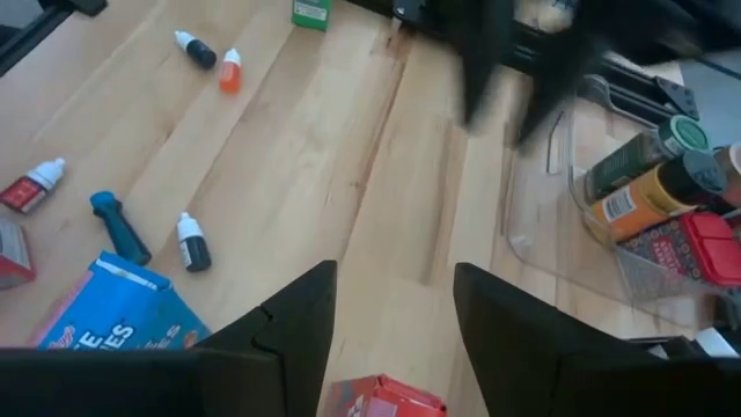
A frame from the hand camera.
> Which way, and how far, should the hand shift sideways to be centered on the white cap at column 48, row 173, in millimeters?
About 256 mm left, I think.
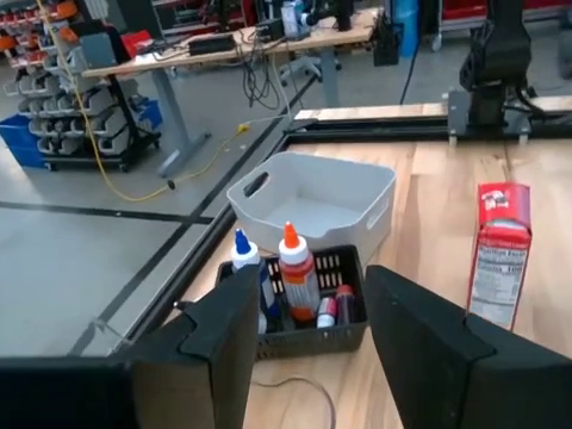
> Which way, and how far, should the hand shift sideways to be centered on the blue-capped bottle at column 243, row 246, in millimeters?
About 46 mm left, I think.
